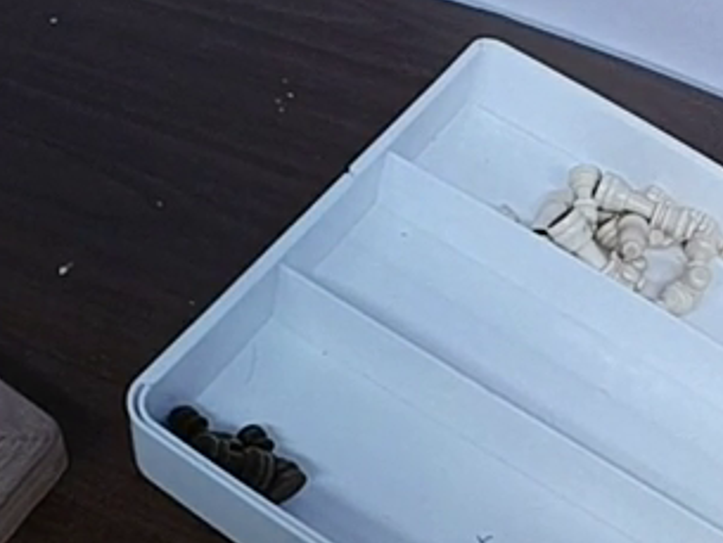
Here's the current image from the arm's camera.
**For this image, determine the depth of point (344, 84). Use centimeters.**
Close to 41.8cm.

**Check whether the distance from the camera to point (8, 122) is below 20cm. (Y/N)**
N

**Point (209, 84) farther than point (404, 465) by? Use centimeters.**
Just about 11.6cm.

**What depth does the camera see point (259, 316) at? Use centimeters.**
Roughly 29.7cm.

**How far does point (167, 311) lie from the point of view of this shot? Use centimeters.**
It's about 30.9cm away.

